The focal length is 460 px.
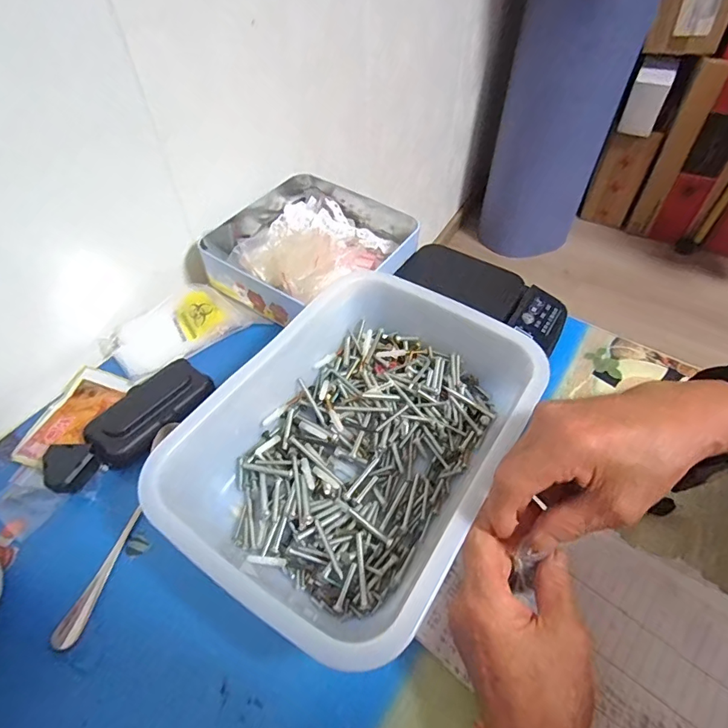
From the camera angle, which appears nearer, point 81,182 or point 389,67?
point 81,182

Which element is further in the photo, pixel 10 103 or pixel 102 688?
pixel 10 103

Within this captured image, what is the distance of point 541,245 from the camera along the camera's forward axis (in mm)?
1475

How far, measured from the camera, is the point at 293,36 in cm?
52.9

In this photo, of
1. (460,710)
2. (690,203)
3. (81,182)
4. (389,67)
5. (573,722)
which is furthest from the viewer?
(690,203)

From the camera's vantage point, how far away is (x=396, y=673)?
0.997ft

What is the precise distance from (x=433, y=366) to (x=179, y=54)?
371mm

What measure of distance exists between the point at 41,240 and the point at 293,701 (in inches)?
16.72

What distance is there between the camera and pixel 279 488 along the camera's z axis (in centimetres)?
37.2

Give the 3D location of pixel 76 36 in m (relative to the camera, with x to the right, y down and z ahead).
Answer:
(-0.227, -0.259, 0.366)

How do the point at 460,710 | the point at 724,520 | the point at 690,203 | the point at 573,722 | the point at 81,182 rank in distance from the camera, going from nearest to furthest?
1. the point at 573,722
2. the point at 460,710
3. the point at 724,520
4. the point at 81,182
5. the point at 690,203

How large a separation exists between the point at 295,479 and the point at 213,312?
7.67 inches

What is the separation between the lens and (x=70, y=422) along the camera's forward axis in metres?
0.40

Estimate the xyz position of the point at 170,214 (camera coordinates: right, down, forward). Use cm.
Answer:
(-20.1, -15.5, 48.1)

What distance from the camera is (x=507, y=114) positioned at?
1236 millimetres

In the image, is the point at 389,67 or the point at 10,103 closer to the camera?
the point at 10,103

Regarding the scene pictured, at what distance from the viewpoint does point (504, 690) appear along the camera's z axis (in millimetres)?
248

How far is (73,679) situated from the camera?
303 millimetres

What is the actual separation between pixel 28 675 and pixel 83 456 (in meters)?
0.15

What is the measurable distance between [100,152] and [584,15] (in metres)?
1.10

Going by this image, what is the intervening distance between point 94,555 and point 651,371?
516 millimetres

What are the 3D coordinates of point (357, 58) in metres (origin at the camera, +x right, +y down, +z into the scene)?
(-0.010, -0.433, 0.655)

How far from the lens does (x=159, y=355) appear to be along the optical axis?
17.68 inches
